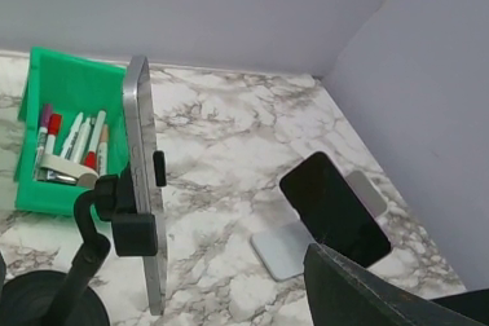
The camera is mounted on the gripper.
### Say someone nudges the dark phone straight toward the middle of the picture. Would it slide right or left?
Left

### Suppose the image is mirrored so that its top and bottom trade places. Is the dark phone then on the left or right side?
Right

